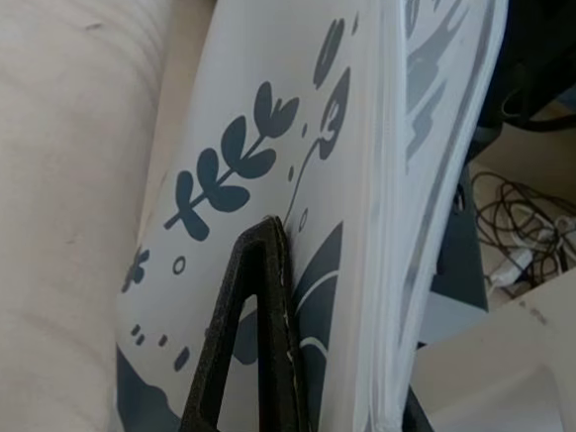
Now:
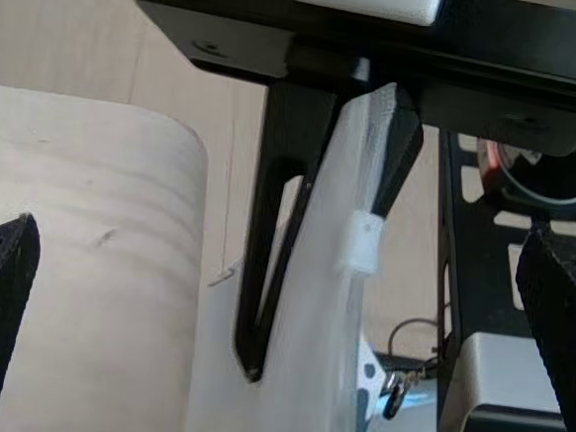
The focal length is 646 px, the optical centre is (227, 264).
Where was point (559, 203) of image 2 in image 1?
hidden
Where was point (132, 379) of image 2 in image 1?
[109, 136]
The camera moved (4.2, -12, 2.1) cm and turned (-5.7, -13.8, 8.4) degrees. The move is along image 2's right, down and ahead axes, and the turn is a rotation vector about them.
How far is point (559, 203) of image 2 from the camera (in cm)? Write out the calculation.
Match in image 1: hidden, so can't triangulate
Depth: about 50.2 cm
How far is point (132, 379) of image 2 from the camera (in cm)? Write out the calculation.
Match in image 1: (109, 136)
Lens distortion: small
Corrected for the turn = (109, 136) rotated by (5.7, 13.8, -8.4) degrees = (242, 78)
Parallax in y = 78 - 379 = -301 px
Pixels from centre = 78 - 264 = -186 px
Depth = (focal length * move down - pixels from centre * move ahead) / parallax = (646 * (-12) - (-186) * 2.1) / (-301) = (-7752 - (-390.6)) / (-301) = -7361.4 / (-301) = 24.5 cm
